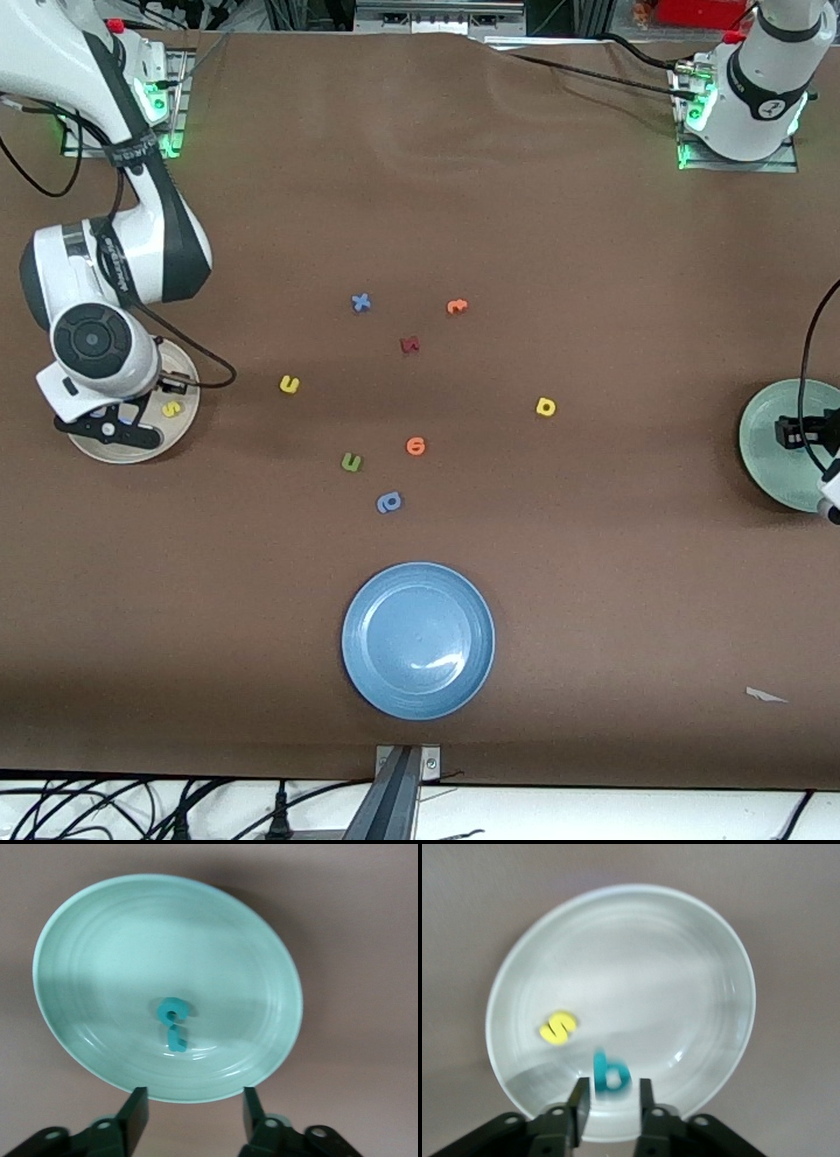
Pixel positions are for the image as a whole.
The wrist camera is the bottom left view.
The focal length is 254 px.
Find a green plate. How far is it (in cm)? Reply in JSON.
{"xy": [98, 935], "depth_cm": 18.1}
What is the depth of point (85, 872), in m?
0.165
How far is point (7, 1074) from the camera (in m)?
0.284
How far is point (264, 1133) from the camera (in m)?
0.105
